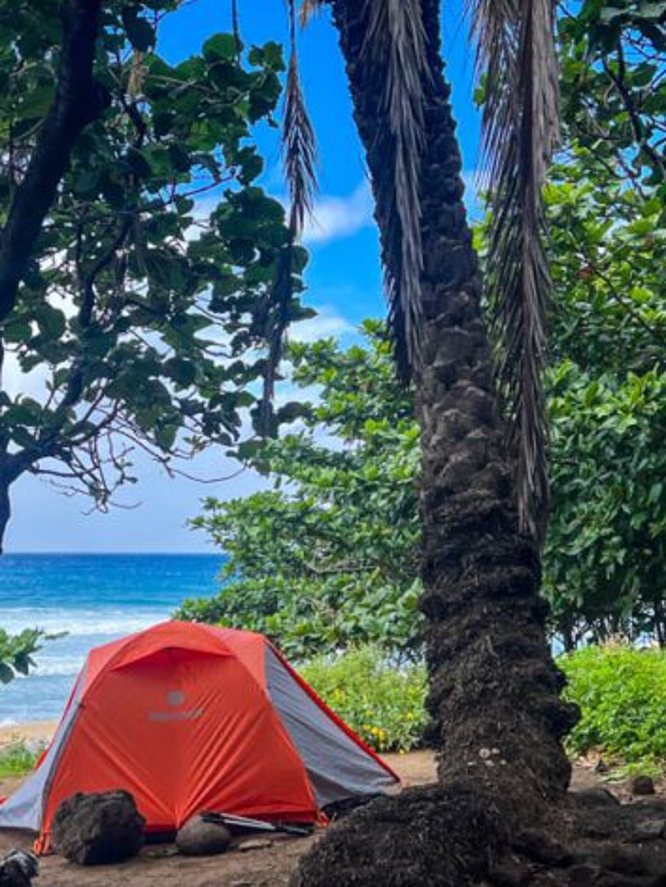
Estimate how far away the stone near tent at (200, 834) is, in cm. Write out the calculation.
Edges: (175, 837), (233, 837)
True span: about 34.6 cm
Span in pixels = 233 - 175 = 58 px
Focal length: about 1140 px
Distance = focal length * true span / span in pixels = 1140 * 34.6 / 58 = 680.1 cm
